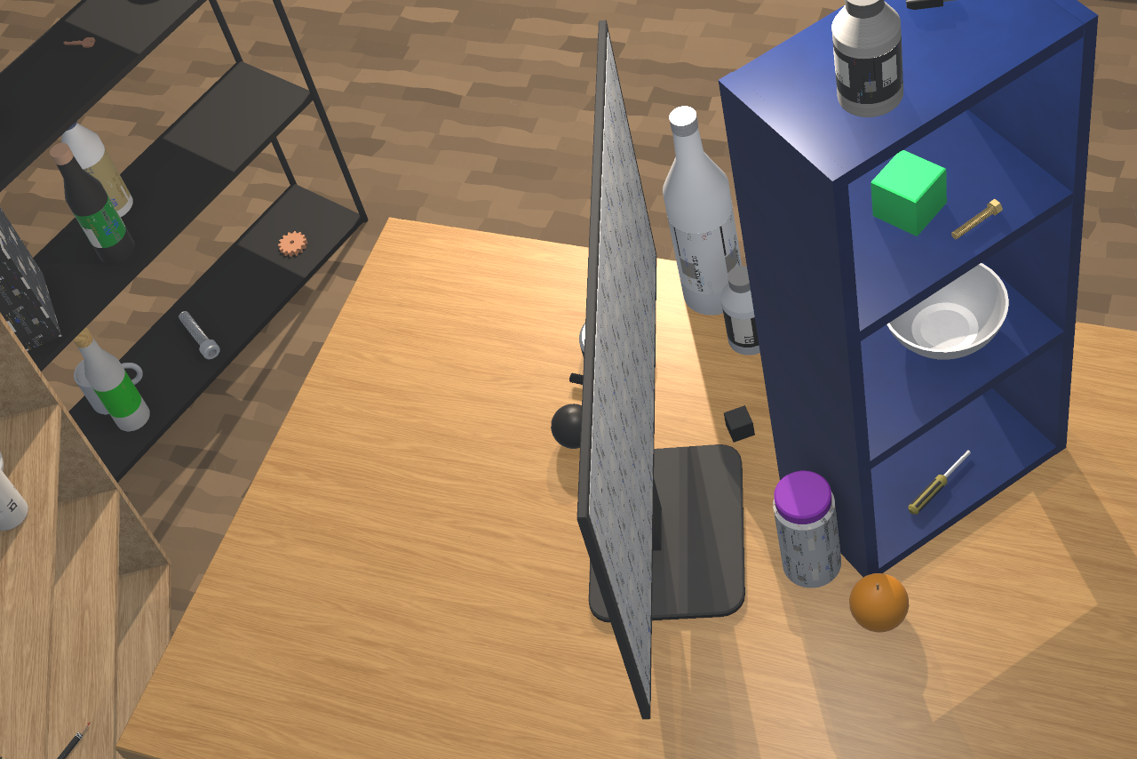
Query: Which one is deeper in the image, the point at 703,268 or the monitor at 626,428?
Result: the point at 703,268
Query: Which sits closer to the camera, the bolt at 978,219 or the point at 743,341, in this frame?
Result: the bolt at 978,219
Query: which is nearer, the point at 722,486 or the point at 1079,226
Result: the point at 1079,226
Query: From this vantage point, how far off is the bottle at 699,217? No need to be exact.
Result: roughly 7 ft
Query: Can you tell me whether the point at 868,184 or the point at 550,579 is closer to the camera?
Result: the point at 868,184
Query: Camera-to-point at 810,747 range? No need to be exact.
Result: roughly 6 ft
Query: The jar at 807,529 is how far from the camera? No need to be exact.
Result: roughly 6 ft
